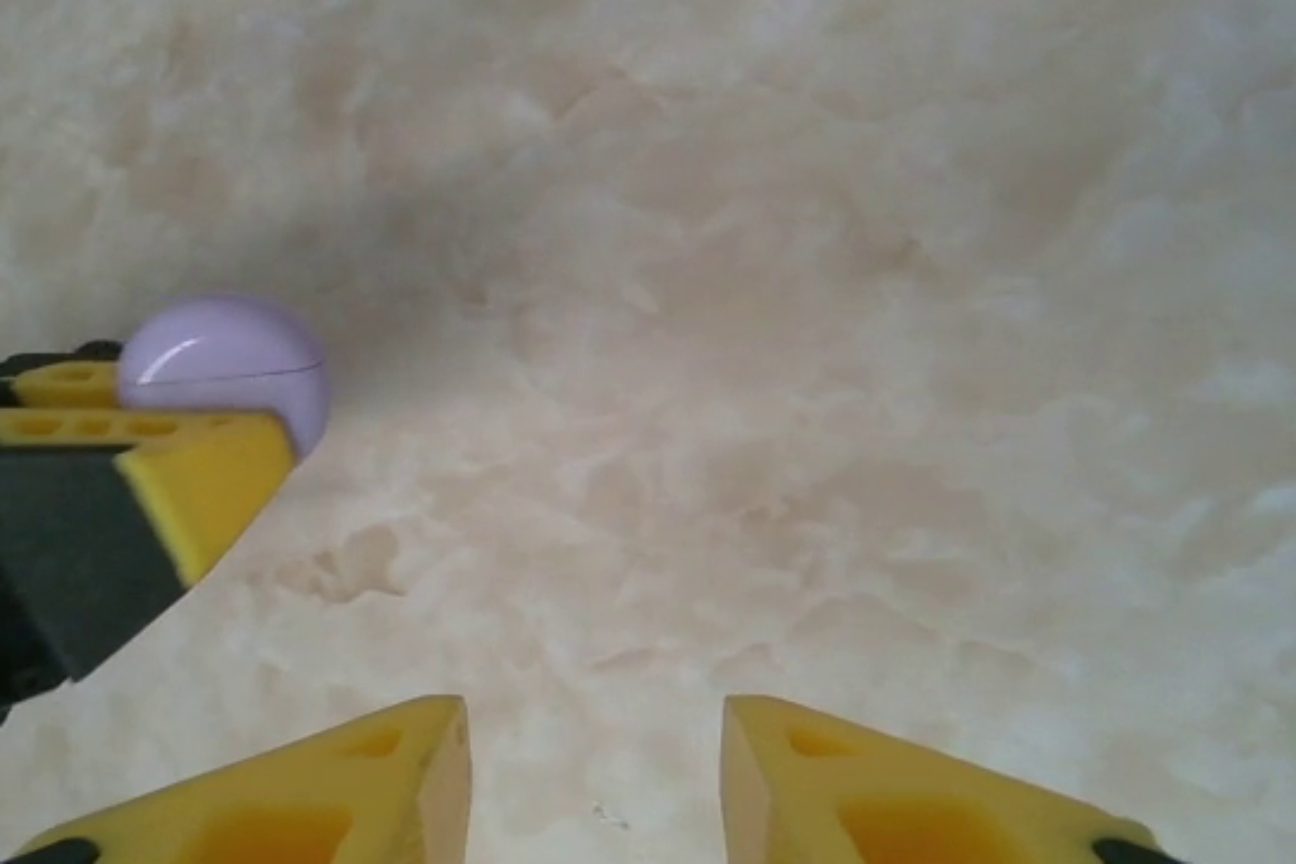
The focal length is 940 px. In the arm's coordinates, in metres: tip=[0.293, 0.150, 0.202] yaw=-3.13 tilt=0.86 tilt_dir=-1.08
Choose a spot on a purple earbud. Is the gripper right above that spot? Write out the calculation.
Purple earbud: pixel (225, 352)
Spot straight below the gripper: (917, 689)
Gap right in the picture ≈ -0.123 m
Gap up in the picture ≈ 0.076 m
Picture right, in the arm's axes = (cos(yaw), sin(yaw)) = (cos(-3.13), sin(-3.13)) = (-1.000, -0.012)
Picture up, in the arm's axes = (-sin(yaw), cos(yaw)) = (0.012, -1.000)
Move = gap right × picture right + gap up × picture up = -0.123 × (-1.000, -0.012) + 0.076 × (0.012, -1.000) = (0.124, -0.075) m
Goal = tip + move = (0.293, 0.150) + (0.124, -0.075) = (0.417, 0.075) m
Distance to move = √(0.124² + (-0.075)²) = 0.145 m
Lined up (within 0.02 m)? 0.145 ≥ 0.02, so no
